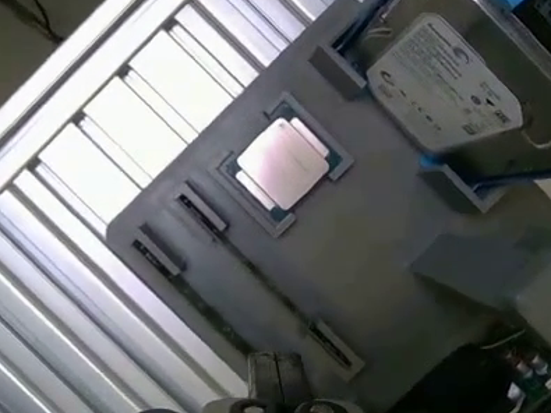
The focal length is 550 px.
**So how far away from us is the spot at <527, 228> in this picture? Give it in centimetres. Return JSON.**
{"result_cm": 34.0}

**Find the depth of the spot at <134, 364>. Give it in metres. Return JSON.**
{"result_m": 0.329}

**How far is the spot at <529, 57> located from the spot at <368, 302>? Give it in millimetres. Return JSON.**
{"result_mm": 180}

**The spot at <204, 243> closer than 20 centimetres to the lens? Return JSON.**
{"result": false}

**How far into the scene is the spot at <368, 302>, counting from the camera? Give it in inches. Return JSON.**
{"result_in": 13.1}

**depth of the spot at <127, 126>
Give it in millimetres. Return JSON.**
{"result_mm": 326}

